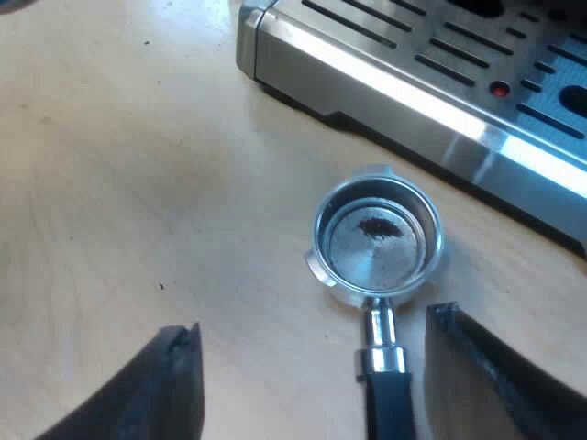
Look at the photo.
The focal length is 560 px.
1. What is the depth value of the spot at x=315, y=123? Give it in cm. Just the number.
36.6
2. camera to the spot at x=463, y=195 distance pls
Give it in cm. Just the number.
33.4
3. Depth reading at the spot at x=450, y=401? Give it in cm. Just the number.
10.7
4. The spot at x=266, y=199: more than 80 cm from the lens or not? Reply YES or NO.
NO.
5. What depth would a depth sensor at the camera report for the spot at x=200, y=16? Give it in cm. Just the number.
41.8
